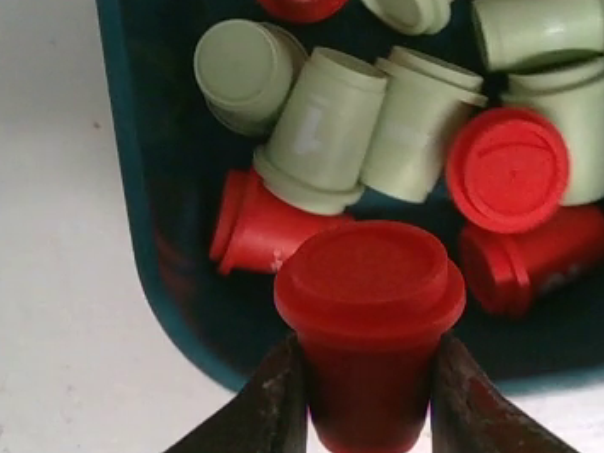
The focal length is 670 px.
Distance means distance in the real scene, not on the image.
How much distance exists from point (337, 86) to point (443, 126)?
3.3 cm

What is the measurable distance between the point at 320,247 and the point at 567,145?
0.348 feet

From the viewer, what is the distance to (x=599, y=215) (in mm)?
211

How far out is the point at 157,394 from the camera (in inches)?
9.67

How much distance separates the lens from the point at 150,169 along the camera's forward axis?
0.584 feet

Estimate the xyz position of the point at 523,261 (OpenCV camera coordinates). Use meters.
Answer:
(0.068, 0.011, 0.202)

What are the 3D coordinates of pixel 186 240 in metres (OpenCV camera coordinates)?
(-0.033, 0.004, 0.195)

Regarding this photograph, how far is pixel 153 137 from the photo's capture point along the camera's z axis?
182 mm

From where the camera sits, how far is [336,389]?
0.406 feet

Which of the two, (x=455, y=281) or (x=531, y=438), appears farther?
(x=455, y=281)

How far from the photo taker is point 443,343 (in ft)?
0.40

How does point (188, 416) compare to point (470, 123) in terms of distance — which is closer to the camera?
point (470, 123)

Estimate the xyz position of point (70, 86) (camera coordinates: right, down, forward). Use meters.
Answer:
(-0.079, -0.048, 0.233)

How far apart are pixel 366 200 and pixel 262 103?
5.6 centimetres

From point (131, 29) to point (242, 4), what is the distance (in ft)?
0.19

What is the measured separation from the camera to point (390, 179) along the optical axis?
19.7cm

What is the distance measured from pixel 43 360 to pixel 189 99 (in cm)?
11.1

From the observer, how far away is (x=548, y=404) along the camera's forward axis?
0.24 metres

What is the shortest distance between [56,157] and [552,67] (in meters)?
0.17

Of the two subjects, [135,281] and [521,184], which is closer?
[521,184]

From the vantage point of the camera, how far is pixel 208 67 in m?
0.19

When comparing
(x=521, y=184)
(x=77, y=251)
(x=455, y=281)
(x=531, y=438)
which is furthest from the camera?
(x=77, y=251)

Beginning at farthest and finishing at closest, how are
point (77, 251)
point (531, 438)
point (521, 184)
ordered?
point (77, 251), point (521, 184), point (531, 438)
